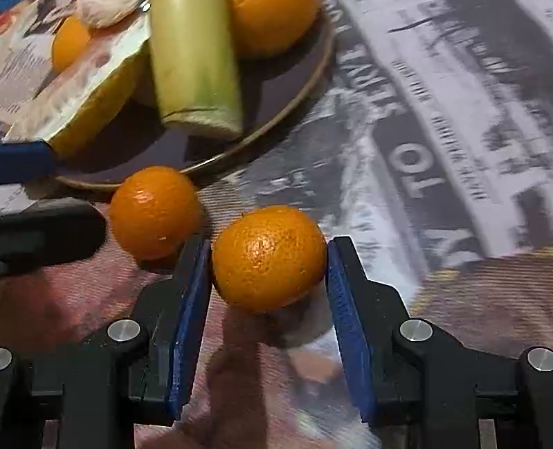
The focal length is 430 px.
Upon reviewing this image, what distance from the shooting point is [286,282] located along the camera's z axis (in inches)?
4.33

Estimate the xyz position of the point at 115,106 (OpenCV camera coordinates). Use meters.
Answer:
(-0.077, -0.054, 0.188)

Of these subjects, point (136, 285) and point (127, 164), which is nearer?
point (136, 285)

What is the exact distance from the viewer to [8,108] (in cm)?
25.9

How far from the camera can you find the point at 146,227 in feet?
0.490

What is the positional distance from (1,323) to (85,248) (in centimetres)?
8.3

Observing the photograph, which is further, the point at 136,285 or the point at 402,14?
the point at 402,14

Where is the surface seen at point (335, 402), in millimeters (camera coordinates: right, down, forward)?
(18, 54, 122)

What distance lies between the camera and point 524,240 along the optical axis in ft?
0.468

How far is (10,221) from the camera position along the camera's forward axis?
4.11 inches

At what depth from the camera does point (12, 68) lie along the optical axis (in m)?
0.293

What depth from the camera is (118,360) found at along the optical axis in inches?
2.89

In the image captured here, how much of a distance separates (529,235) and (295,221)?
0.313 feet

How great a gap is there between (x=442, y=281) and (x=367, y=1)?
18.2 cm

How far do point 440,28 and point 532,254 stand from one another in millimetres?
141

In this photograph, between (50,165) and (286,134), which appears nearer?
(50,165)

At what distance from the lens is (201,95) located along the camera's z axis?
0.539 feet

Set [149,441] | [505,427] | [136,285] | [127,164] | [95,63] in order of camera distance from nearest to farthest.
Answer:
[505,427] → [149,441] → [136,285] → [95,63] → [127,164]

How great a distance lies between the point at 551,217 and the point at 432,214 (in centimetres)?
5.3

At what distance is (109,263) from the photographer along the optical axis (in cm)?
17.1

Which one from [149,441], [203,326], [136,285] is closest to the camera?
[203,326]

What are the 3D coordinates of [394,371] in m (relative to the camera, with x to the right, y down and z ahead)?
(0.022, 0.029, 0.077)

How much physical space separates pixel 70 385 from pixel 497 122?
0.602ft
